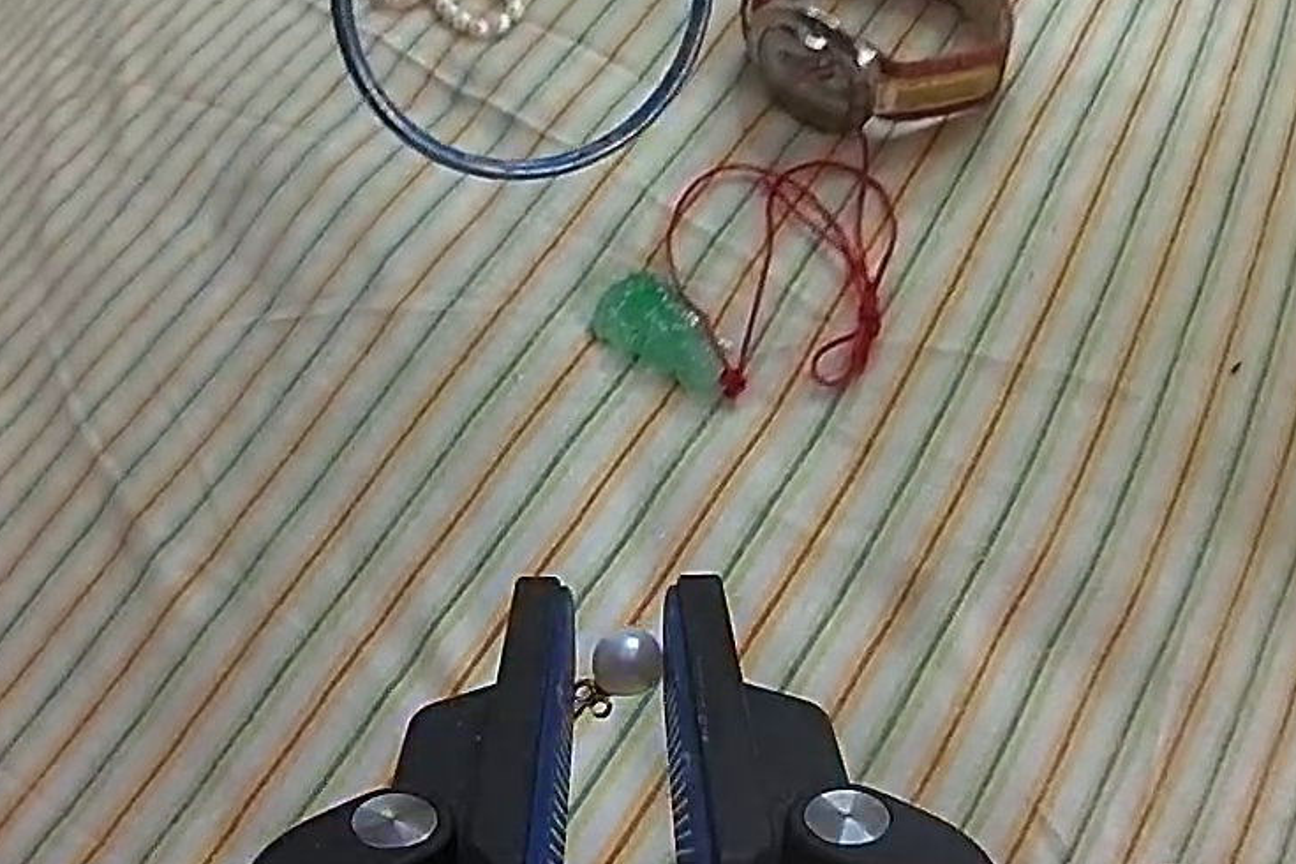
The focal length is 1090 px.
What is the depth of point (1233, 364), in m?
0.187
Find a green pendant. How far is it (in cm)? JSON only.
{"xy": [662, 330], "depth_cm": 20.5}
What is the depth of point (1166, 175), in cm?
20.9
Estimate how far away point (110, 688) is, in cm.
18.2
